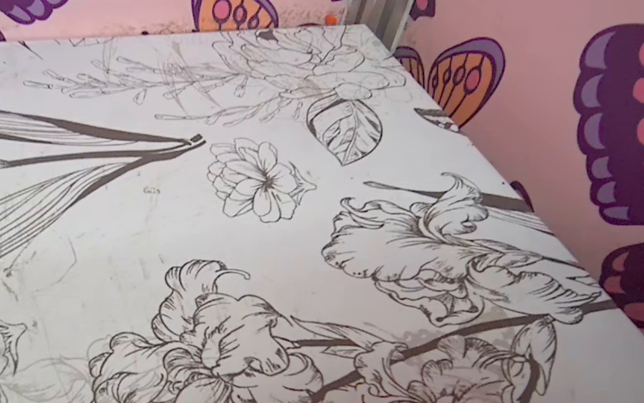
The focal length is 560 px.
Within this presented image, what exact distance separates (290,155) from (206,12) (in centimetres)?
17.5

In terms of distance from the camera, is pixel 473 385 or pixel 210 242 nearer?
pixel 473 385

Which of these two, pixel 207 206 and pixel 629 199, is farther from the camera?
pixel 629 199

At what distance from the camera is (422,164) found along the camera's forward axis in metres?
0.362

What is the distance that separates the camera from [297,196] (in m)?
0.311

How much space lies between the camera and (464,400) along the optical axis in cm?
24.1

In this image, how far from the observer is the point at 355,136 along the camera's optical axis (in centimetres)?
36.8

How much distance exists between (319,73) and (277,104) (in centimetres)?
5.3

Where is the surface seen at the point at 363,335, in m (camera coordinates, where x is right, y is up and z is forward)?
(0.016, -0.054, 0.252)

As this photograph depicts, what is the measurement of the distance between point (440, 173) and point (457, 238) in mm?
51

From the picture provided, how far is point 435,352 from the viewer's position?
25.6cm

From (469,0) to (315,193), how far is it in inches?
7.91

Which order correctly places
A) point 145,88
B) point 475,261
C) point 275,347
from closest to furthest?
point 275,347, point 475,261, point 145,88

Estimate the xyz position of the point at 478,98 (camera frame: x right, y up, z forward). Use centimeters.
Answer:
(9.6, 6.1, 44.3)

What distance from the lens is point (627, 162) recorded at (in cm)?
35.7

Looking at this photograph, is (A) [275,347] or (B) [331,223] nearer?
(A) [275,347]

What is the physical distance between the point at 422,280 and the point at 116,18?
28.8 centimetres

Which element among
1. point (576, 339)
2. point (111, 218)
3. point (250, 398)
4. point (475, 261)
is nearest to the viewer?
point (250, 398)

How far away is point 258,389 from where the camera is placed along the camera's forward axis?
215 millimetres

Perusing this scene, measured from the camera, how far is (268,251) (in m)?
0.275

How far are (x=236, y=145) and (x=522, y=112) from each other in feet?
0.604

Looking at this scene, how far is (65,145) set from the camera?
11.56 inches

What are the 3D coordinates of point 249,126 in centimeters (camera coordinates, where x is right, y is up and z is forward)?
(-4.6, 4.2, 35.0)
